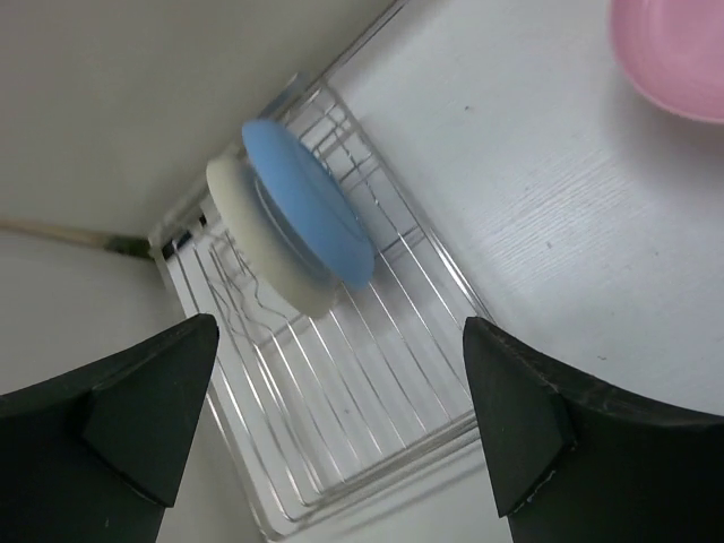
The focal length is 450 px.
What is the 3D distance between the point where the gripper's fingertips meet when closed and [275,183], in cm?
23.3

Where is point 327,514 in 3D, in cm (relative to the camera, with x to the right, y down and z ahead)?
(-3.1, 28.8, 53.3)

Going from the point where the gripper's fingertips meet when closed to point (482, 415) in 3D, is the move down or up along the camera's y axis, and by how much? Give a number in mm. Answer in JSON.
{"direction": "down", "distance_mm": 23}

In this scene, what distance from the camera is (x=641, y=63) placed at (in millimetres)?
408

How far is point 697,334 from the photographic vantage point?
373 millimetres

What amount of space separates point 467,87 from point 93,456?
0.510m

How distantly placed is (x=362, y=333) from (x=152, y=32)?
397mm

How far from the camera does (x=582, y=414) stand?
2.75 inches

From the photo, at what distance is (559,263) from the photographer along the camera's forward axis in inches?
16.99

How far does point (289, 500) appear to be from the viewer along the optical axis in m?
0.562

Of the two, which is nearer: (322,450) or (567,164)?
(567,164)

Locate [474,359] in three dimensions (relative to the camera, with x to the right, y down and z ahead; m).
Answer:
(0.037, 0.025, 0.135)

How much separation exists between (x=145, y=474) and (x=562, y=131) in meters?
0.466

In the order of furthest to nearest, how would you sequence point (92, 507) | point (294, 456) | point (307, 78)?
1. point (307, 78)
2. point (294, 456)
3. point (92, 507)

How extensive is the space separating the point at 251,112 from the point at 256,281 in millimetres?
234

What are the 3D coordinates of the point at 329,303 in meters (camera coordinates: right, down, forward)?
(-0.024, 0.028, 0.448)

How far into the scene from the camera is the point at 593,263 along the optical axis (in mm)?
417

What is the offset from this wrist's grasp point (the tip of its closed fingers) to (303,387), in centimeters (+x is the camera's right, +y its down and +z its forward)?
(-5.8, 12.5, 41.5)

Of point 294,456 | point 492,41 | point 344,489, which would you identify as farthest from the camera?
point 294,456

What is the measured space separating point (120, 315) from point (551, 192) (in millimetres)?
595

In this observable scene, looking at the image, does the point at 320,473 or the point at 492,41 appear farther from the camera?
the point at 320,473

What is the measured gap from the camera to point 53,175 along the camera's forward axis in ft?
1.810

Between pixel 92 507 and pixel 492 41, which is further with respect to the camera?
pixel 492 41

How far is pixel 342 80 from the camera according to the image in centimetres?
58.0

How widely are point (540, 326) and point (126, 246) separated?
0.634m

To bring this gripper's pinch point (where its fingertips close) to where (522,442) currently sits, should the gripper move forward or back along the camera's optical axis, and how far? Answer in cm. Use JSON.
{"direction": "back", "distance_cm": 5.4}

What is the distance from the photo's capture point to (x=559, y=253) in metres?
0.432
